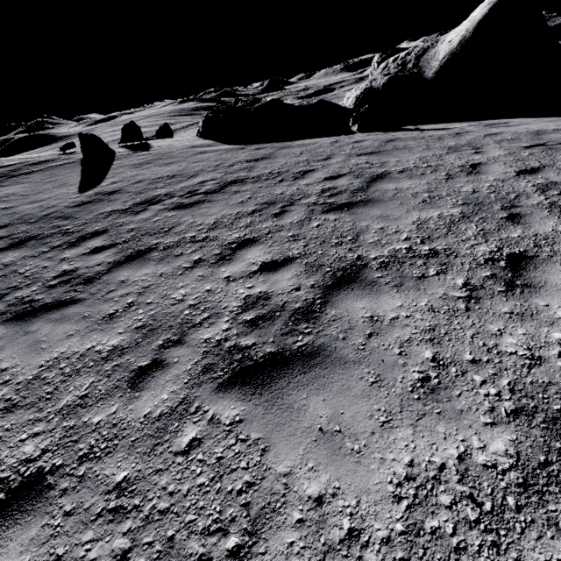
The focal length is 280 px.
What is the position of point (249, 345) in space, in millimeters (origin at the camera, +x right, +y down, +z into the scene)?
(-358, 752, 3230)

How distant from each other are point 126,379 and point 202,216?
4437 millimetres

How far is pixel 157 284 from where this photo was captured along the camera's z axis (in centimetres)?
459

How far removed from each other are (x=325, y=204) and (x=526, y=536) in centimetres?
546

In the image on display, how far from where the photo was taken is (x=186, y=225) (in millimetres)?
6375

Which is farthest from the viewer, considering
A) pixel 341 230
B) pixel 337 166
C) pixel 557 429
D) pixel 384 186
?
pixel 337 166

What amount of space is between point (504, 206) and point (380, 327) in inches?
147

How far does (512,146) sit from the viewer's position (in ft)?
24.8

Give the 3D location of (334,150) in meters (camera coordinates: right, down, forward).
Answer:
(1.89, -4.57, 9.84)

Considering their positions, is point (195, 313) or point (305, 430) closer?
point (305, 430)

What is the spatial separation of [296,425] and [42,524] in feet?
6.77

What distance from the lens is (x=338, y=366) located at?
2816mm

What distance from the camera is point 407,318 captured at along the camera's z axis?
10.4 feet

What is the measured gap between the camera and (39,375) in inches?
133

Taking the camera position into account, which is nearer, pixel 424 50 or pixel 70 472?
pixel 70 472

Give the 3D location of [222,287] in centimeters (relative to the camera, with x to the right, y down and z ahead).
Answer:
(-88, 11, 423)

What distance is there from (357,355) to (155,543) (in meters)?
2.17

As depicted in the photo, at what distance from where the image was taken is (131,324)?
387 centimetres

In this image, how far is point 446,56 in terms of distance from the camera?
52.9 ft

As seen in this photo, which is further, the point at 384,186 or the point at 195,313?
the point at 384,186

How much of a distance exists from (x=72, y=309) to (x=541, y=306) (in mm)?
6223

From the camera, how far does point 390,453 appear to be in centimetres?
214

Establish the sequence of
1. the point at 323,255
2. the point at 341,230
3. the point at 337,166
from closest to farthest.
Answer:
the point at 323,255
the point at 341,230
the point at 337,166
